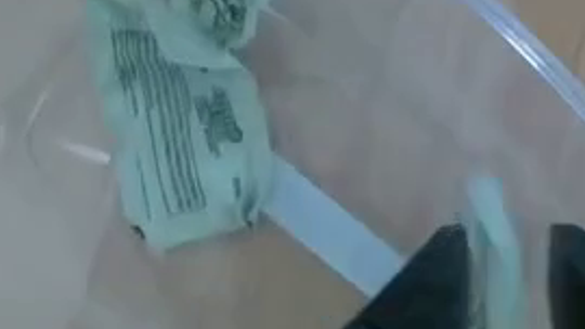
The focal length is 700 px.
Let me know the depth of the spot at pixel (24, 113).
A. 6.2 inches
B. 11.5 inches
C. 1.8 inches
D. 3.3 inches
A
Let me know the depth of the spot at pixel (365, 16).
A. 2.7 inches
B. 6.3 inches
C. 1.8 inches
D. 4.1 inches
B
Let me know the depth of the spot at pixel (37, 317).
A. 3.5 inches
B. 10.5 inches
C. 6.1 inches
C
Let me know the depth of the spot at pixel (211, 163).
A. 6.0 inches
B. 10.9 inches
A
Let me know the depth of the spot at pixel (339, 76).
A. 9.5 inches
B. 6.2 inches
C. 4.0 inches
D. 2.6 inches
B
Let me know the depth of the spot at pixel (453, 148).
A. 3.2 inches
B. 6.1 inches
B
